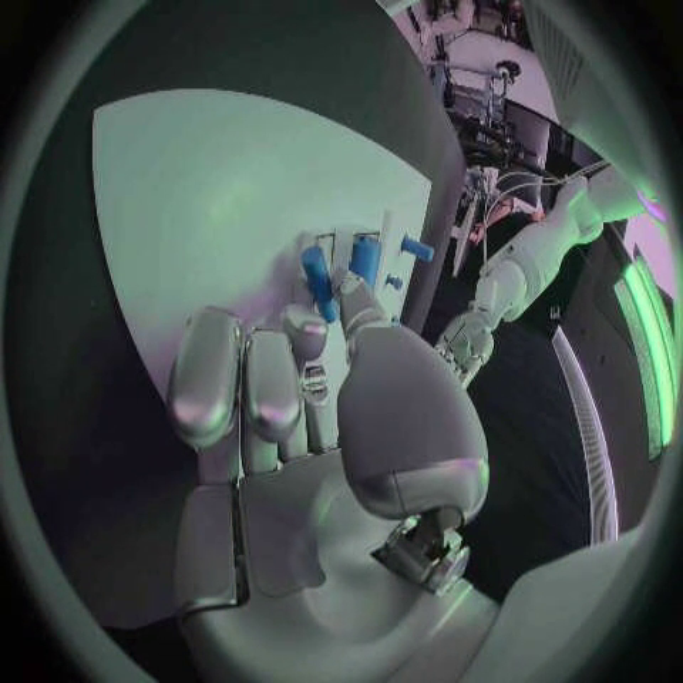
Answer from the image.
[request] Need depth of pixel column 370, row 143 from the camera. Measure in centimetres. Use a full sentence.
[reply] Measured from the camera, pixel column 370, row 143 is 13.5 centimetres away.
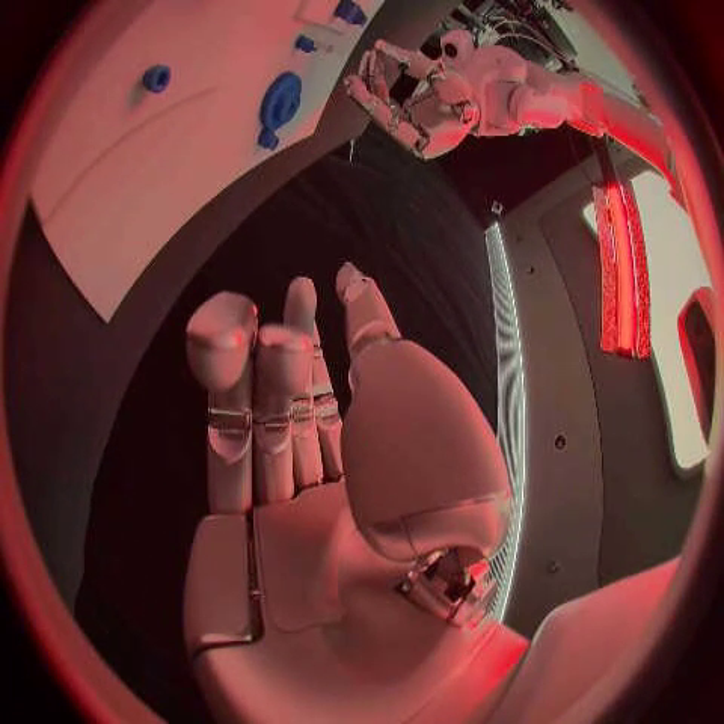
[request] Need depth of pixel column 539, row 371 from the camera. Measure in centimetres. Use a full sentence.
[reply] Measured from the camera, pixel column 539, row 371 is 122.4 centimetres away.
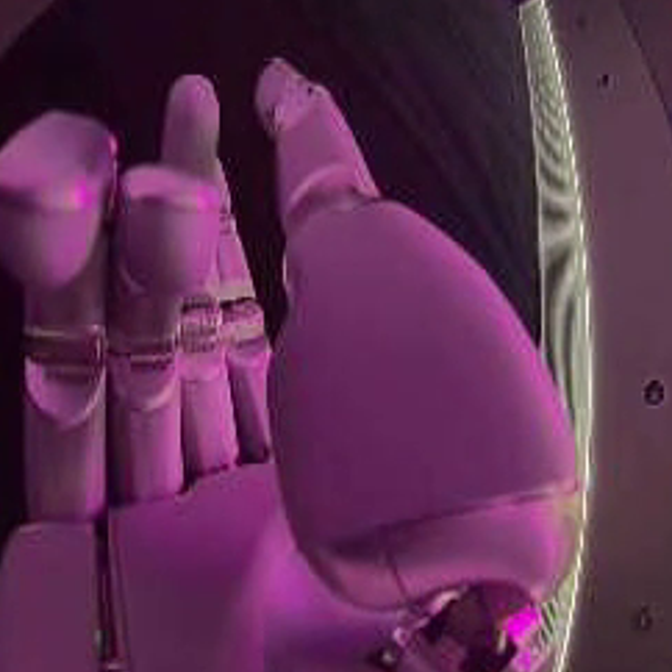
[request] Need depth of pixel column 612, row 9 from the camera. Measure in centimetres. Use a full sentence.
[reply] Measured from the camera, pixel column 612, row 9 is 151.7 centimetres away.
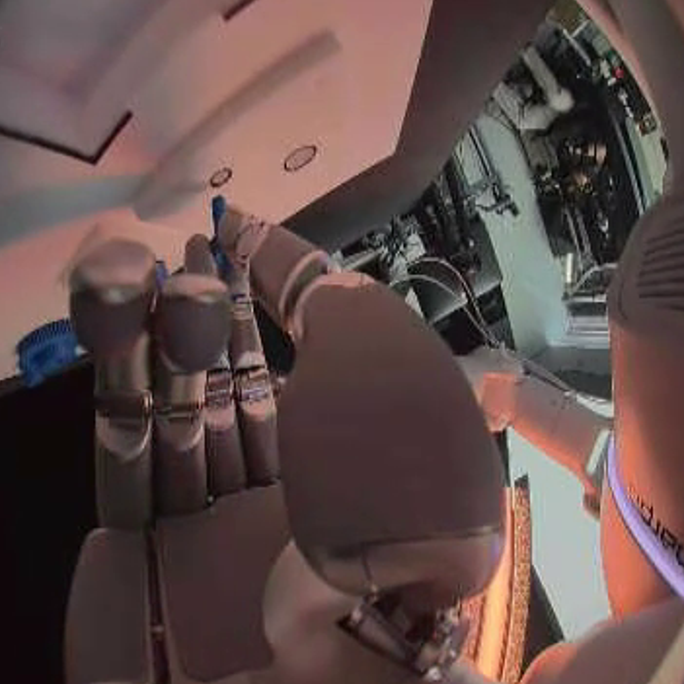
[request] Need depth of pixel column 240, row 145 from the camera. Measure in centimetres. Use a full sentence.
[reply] Measured from the camera, pixel column 240, row 145 is 10.4 centimetres away.
